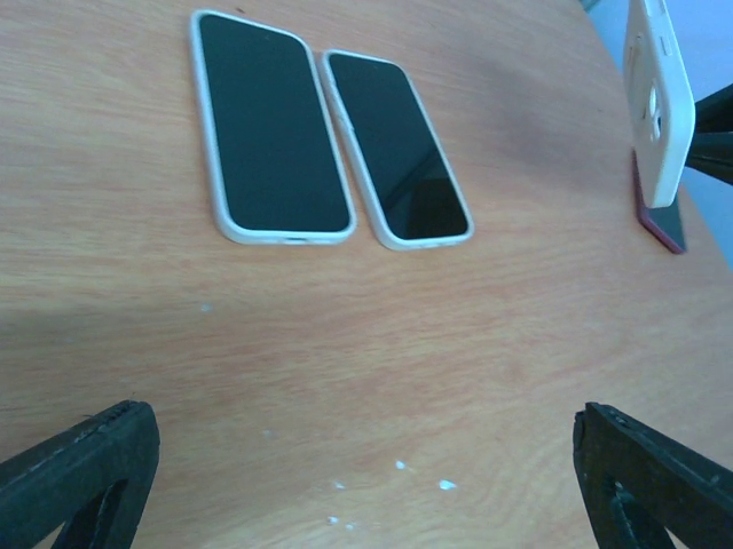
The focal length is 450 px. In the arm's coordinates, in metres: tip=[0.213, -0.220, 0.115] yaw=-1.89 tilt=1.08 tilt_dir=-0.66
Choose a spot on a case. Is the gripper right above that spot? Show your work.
Case: at (660, 97)
Going straight down, the gripper lands at: (220, 473)
Error right in the image ≈ 0.156 m
Error up in the image ≈ 0.175 m
Image right, in the arm's axes = (cos(yaw), sin(yaw)) = (cos(-1.89), sin(-1.89)) = (-0.314, -0.949)
Image up, in the arm's axes = (-sin(yaw), cos(yaw)) = (0.949, -0.314)
Move = error right * image right + error up * image up = 0.156 * (-0.314, -0.949) + 0.175 * (0.949, -0.314) = (0.117, -0.203) m
Goal = tip + move = (0.213, -0.220) + (0.117, -0.203) = (0.330, -0.423) m
Length of the move = sqrt(0.117^2 + (-0.203)^2) = 0.234 m
Lined up (within 0.02 m)? 0.234 >= 0.02, so no
